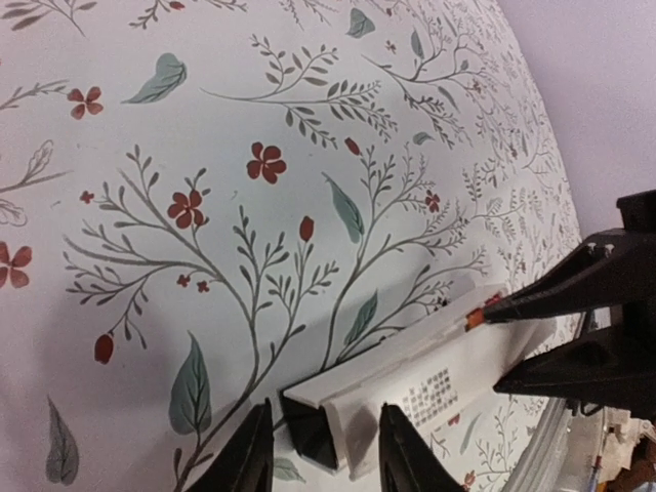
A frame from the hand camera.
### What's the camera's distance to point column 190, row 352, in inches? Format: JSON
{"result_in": 3.8}

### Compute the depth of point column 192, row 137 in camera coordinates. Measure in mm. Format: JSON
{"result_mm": 109}

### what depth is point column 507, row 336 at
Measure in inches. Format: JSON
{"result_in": 5.4}

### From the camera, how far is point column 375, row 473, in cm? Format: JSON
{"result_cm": 13.4}

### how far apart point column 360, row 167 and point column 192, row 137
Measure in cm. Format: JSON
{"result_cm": 7.7}

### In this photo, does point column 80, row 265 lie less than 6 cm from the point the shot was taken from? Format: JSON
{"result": false}

